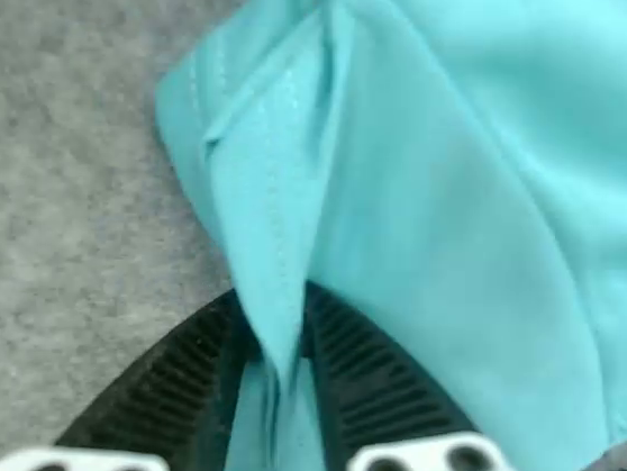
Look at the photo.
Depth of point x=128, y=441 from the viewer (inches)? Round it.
That's 3 in.
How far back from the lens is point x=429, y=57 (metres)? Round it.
Around 0.10 m.
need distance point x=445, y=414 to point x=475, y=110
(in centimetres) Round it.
roughly 6 cm
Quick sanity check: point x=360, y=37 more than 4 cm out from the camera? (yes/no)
Yes
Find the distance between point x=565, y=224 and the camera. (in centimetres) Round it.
About 12 cm from the camera.
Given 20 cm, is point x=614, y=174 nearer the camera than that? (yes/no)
Yes
